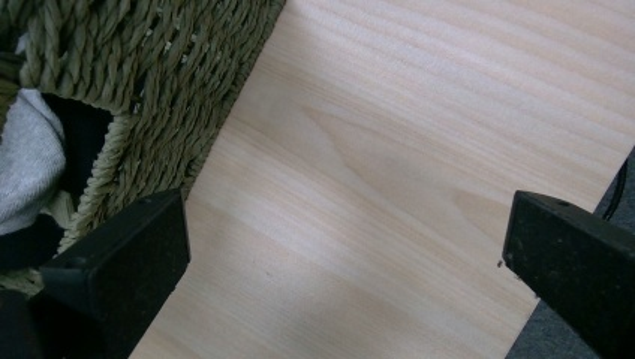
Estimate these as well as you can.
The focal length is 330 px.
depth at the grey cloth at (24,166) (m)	0.146
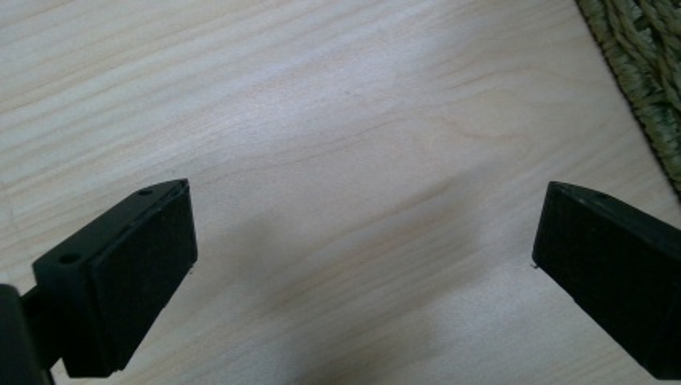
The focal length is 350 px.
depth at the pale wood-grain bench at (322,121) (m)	0.120
